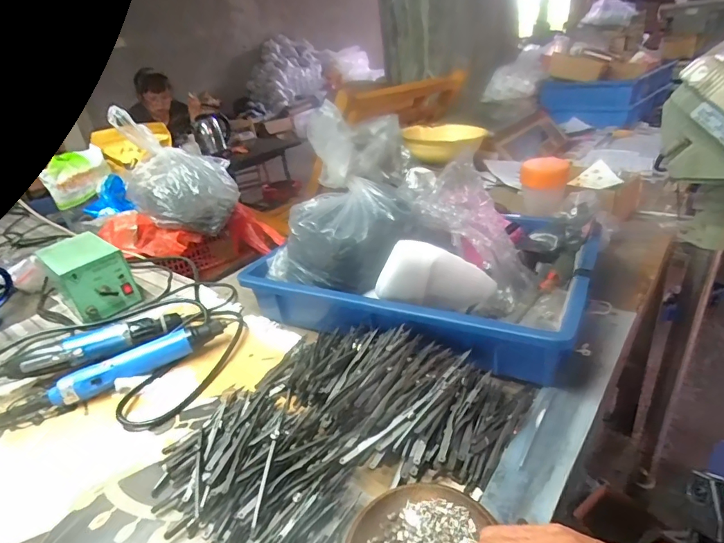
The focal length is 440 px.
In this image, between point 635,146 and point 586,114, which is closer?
point 635,146

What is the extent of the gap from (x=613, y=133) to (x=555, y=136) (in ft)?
0.462

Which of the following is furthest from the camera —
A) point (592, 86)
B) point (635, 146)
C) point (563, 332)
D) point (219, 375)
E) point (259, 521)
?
point (592, 86)

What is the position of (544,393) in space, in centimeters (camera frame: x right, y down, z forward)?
(18.4, 12.3, 43.9)

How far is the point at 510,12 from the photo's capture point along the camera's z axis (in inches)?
46.70

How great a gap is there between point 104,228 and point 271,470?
717 mm

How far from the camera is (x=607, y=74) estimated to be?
50.26 inches

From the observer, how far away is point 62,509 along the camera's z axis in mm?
402

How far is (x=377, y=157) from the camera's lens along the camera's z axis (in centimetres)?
85.1

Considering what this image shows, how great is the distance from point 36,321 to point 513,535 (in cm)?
77.9

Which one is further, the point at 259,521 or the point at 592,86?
the point at 592,86

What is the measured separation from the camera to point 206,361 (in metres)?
0.570

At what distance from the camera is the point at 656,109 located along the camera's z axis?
1.370 meters

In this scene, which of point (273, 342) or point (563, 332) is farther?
point (273, 342)

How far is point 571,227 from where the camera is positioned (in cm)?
54.9

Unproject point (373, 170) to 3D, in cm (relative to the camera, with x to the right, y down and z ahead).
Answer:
(2.2, -19.9, 86.1)

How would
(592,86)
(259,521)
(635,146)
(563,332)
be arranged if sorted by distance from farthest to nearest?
(592,86)
(635,146)
(563,332)
(259,521)

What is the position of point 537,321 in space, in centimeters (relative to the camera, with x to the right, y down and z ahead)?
(19.5, 5.6, 48.5)

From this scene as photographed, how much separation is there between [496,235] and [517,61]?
104.7cm

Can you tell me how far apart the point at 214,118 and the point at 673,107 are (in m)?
2.002

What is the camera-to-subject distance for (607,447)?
108.1 cm

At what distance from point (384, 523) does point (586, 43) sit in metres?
1.669

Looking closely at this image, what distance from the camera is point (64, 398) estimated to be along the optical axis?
1.650 feet
